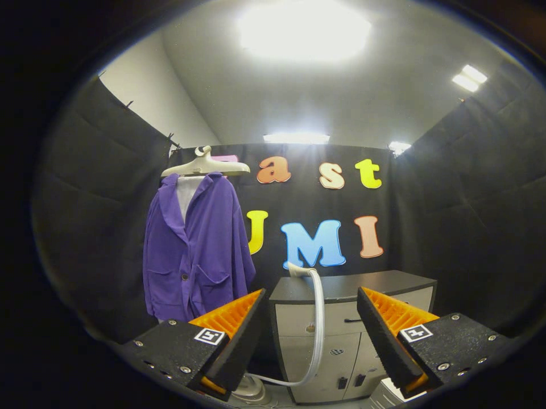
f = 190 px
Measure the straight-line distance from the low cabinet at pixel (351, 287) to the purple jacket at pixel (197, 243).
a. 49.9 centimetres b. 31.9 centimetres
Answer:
a. 49.9 centimetres
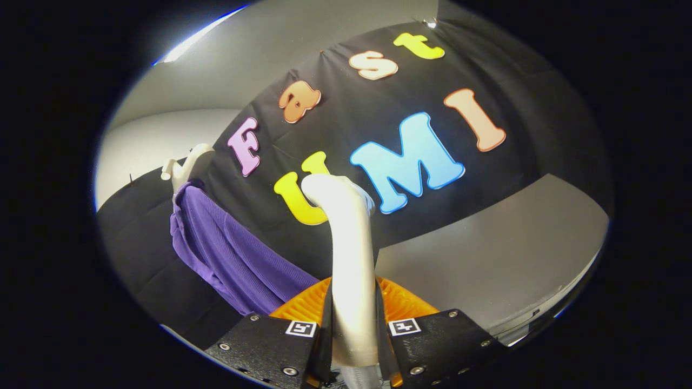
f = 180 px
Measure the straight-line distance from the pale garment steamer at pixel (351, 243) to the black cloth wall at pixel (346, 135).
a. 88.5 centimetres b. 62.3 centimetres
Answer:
b. 62.3 centimetres
